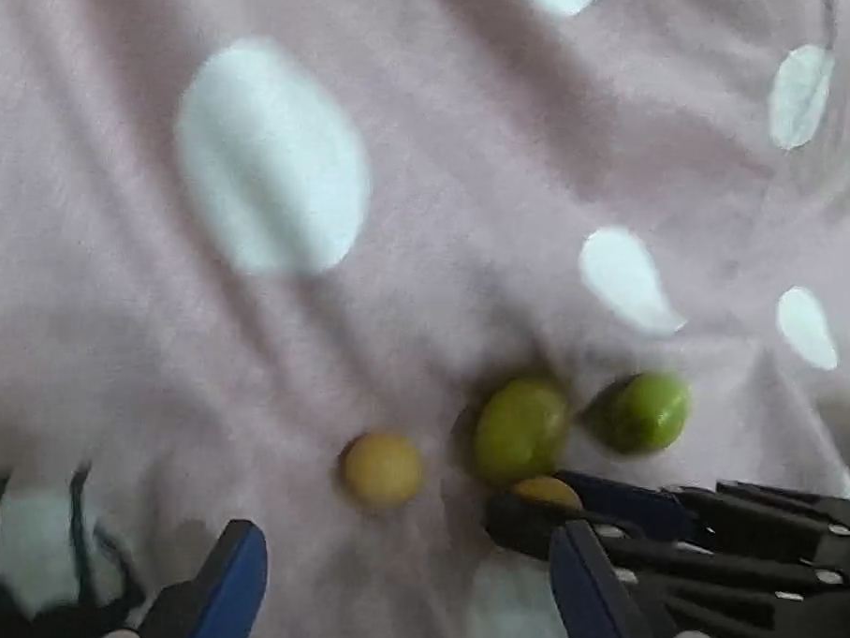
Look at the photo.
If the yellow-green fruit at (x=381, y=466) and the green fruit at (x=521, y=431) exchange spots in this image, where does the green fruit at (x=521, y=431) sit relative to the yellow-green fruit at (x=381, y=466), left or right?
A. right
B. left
B.
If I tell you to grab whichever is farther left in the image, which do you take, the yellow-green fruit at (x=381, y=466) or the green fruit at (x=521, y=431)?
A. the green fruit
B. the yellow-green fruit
B.
